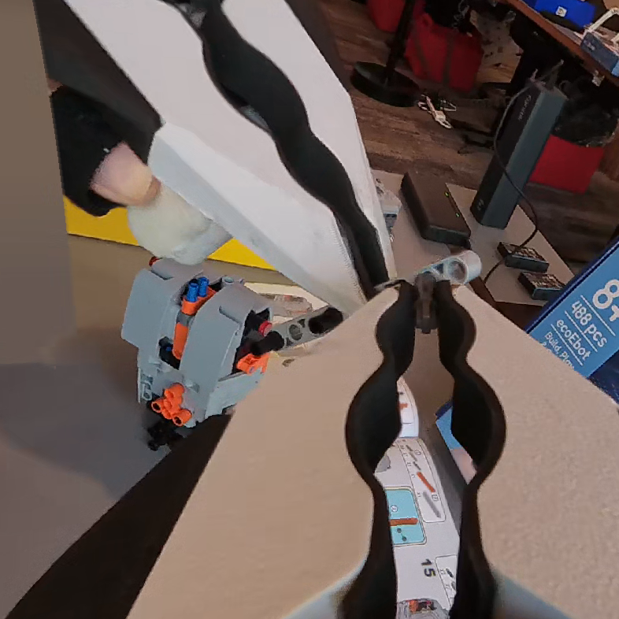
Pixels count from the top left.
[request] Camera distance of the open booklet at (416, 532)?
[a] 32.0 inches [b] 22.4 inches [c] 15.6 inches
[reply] [c] 15.6 inches
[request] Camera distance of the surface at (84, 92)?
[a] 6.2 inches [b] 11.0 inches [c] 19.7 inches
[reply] [a] 6.2 inches
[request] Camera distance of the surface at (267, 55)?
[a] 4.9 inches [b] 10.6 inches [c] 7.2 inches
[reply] [c] 7.2 inches
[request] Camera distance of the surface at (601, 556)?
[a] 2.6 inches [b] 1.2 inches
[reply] [a] 2.6 inches
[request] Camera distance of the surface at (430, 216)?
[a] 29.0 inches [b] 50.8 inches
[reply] [a] 29.0 inches
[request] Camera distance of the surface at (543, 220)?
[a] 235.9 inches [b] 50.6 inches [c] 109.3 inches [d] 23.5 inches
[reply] [c] 109.3 inches
